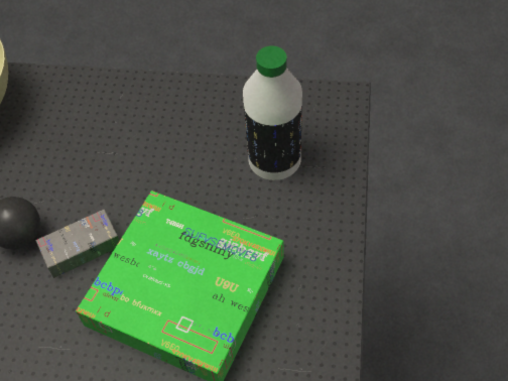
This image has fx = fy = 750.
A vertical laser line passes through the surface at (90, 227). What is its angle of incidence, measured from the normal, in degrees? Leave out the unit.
0

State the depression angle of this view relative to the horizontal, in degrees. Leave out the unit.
57

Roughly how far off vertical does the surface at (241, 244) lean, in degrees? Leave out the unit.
90

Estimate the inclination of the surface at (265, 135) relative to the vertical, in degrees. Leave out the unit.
0

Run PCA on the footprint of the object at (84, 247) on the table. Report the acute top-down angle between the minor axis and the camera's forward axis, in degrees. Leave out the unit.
28

